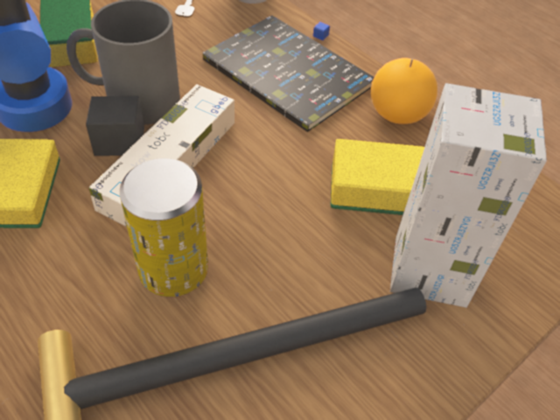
(1) Can you tell how far the key located at (185, 10) is from the camera, in inches? Tell me briefly.
Solution: Maybe 33.8 inches.
(2) Please report the distance between the lens and the sponge located at (61, 26). (Unit: inches) Tell me briefly.
Solution: The depth is 30.0 inches.
(3) How far is the hammer located at (206, 357) from where the picture was taken, in inches? Tell me briefly.
Solution: 19.9 inches or so.
(4) Looking at this photo, what's the depth of the block located at (114, 124), in inches? Tell me briefly.
Solution: Maybe 25.3 inches.
